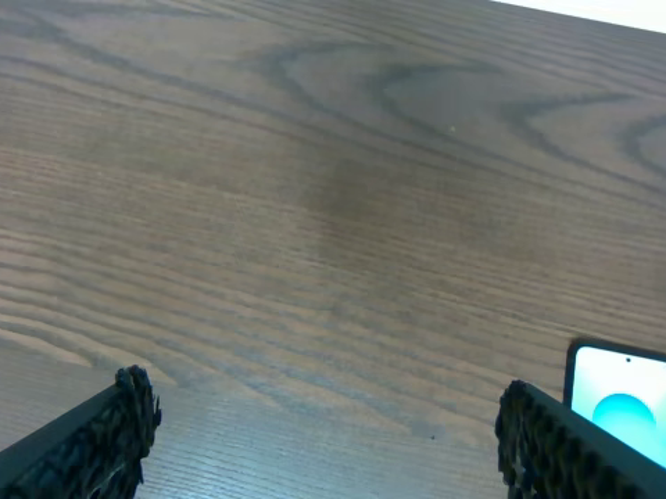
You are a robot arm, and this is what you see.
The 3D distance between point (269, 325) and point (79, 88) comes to 23.9 centimeters.
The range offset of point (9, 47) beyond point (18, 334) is 4.9 centimeters.
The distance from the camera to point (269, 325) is 31.3 centimeters.
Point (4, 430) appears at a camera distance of 29.2 centimeters.
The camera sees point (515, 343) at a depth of 31.6 centimeters.
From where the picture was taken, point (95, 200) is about 32.9 centimeters away.
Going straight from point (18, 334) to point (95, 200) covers 10.7 centimeters.
